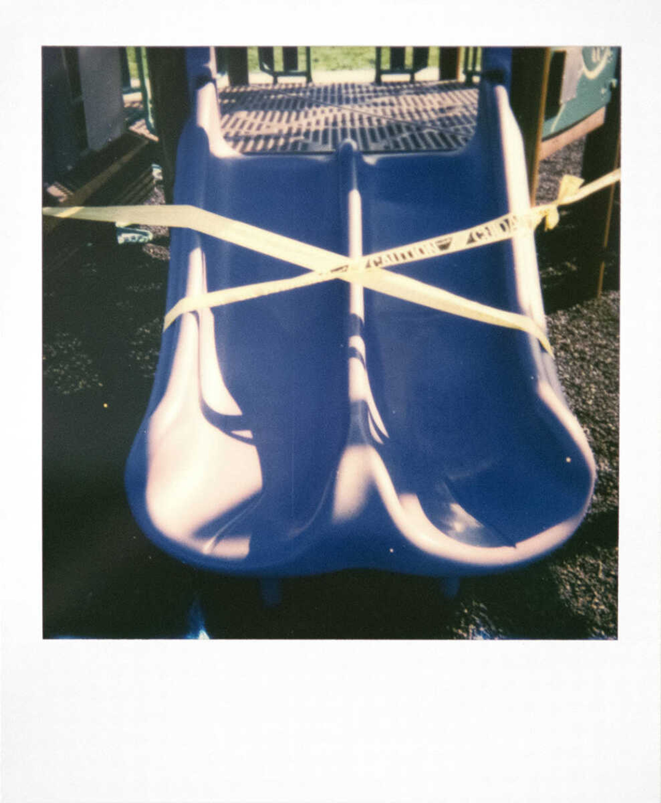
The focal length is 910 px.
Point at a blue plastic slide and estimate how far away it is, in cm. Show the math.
Pixel: (355, 370)
Edges: (338, 149), (374, 567)
Apparent size = sqrt((374 - 338)^2 + (567 - 149)^2) = 420 px
True size ≈ 96.6 cm
Depth = focal length * true size / apparent size = 910 * 96.6 / 420 = 209.3 cm
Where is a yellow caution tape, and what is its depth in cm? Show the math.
Pixel: (359, 266)
Edges: (46, 213), (608, 185)
Apparent size = sqrt((608 - 46)^2 + (213 - 185)^2) = 563 px
True size ≈ 138.7 cm
Depth = focal length * true size / apparent size = 910 * 138.7 / 563 = 224.2 cm
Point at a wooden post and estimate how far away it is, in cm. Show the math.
Pixel: (602, 200)
Edges: (598, 296), (618, 83)
Apparent size = sqrt((618 - 598)^2 + (296 - 83)^2) = 214 px
True size ≈ 73.8 cm
Depth = focal length * true size / apparent size = 910 * 73.8 / 214 = 313.8 cm
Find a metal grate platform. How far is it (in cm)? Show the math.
Pixel: (349, 117)
Edges: (221, 117), (476, 115)
Apparent size = sqrt((476 - 221)^2 + (117 - 115)^2) = 255 px
True size ≈ 92.2 cm
Depth = focal length * true size / apparent size = 910 * 92.2 / 255 = 329.0 cm
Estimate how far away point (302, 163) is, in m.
2.393
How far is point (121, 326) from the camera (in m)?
2.874
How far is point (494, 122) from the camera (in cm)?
235.9
